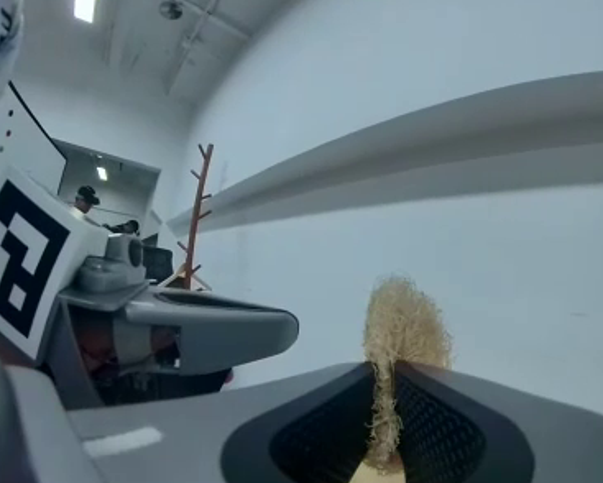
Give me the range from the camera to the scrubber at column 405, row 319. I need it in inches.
4.1 inches
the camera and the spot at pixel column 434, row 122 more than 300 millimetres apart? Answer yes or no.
yes
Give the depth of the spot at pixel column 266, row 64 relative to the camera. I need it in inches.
52.3 inches
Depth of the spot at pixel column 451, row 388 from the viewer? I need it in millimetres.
69 millimetres
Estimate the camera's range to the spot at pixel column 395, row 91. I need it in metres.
0.509 metres
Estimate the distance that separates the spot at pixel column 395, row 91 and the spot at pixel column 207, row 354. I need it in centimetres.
62.4 centimetres
